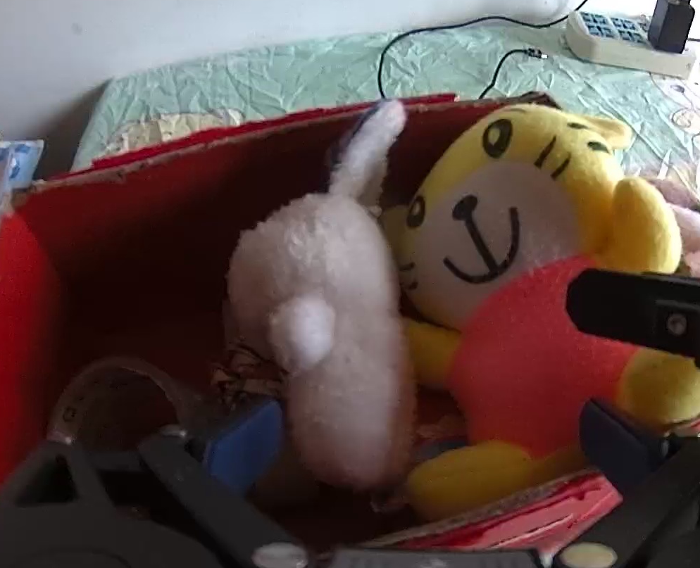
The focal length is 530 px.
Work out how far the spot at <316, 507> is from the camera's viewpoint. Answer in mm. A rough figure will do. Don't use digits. two hundred thirty millimetres
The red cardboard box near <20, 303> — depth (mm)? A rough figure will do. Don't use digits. two hundred eighteen millimetres
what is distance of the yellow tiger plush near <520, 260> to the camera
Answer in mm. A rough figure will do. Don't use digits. one hundred ninety-one millimetres
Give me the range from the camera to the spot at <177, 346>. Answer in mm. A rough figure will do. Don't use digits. three hundred four millimetres
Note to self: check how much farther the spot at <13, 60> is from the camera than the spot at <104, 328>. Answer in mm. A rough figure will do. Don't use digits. one hundred eighty-five millimetres
